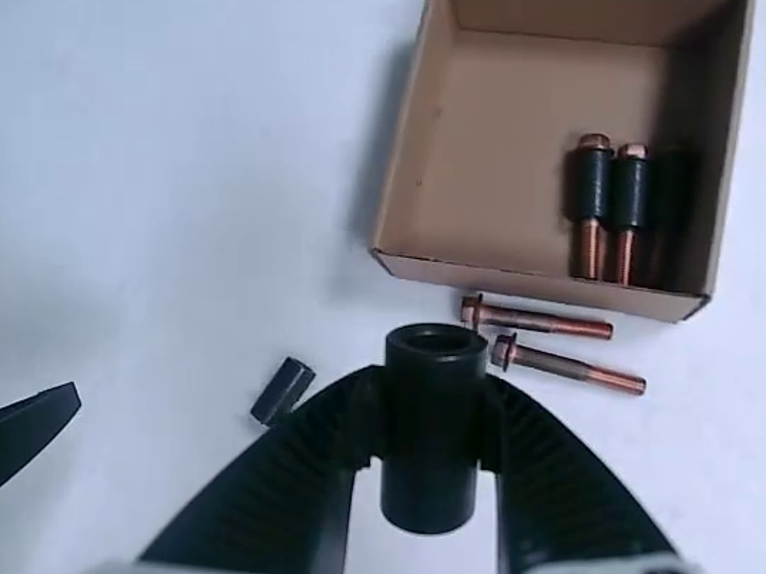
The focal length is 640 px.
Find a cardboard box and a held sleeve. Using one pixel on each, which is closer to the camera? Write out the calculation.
Cardboard box: at (500, 144), depth ≈ 33.7 cm
Held sleeve: at (432, 425), depth ≈ 12.7 cm
Comparison: 12.7 < 33.7
Closer to the camera: held sleeve
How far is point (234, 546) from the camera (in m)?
0.08
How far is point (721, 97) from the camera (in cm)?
30.0
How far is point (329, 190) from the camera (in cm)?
35.3
